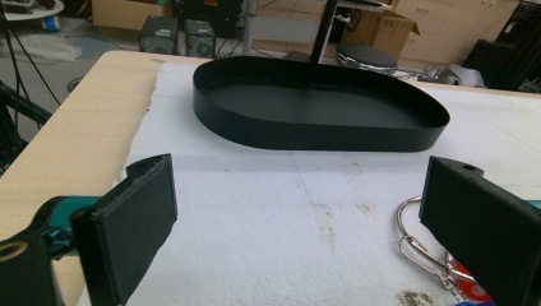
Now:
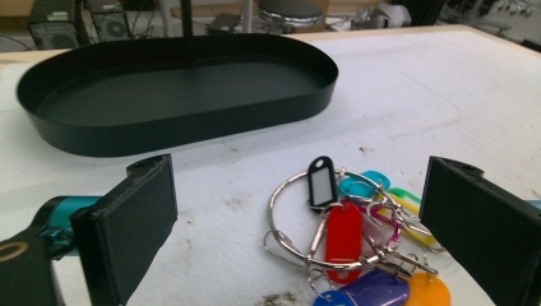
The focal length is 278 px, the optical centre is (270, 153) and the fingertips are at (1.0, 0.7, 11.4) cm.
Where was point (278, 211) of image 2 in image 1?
[404, 223]
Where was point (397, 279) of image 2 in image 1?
out of view
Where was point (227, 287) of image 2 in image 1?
[369, 274]
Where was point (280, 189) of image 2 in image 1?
[403, 205]
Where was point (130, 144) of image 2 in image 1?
[270, 140]
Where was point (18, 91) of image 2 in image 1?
[193, 80]
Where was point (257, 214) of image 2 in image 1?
[384, 221]
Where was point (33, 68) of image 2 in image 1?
[202, 65]
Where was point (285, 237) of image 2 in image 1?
[420, 245]
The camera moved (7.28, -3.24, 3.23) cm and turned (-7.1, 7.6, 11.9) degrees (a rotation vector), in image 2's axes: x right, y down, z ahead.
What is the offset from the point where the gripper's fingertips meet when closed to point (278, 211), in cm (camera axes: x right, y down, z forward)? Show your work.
In image 1: (404, 223)
Lens distortion: small
With the camera's turn undone = (404, 223) rotated by (7.1, -7.6, -11.9) degrees = (367, 162)
Disparity in x = 367 − 278 = 89 px
Pixels from centre = 367 − 270 = 97 px
Depth = (focal length × move right − pixels from centre × move ahead) / disparity = (278 × 7.28 − 97 × 3.23) / 89 = (2023.84 − 313.31) / 89 = 1710.53 / 89 = 19.2 cm
Right of the camera = (x − centre x) × depth / focal length = (278 − 270) × 19.2 / 278 = 0.6 cm
Down from the camera = (y − centre y) × depth / focal length = (211 − 153) × 19.2 / 278 = 4.0 cm
Offset = (right, down, depth) − fingertips = (0.6, 4.0, 19.2) − (1.0, 0.7, 11.4) = (-0.4, 3.3, 7.8) cm
Is that point where the fingertips would close? no
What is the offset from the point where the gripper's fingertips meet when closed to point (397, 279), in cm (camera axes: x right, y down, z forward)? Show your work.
In image 1: out of view, so can't triangulate
Depth by eye ≈ 15.5 cm
Right of the camera = (x − centre x) × depth / focal length = (397 − 270) × 15.5 / 278 = 7.1 cm
Down from the camera = (y − centre y) × depth / focal length = (279 − 153) × 15.5 / 278 = 7.0 cm
Offset = (right, down, depth) − fingertips = (7.1, 7.0, 15.5) − (1.0, 0.7, 11.4) = (6.1, 6.3, 4.1) cm
Is that point where the fingertips would close? no
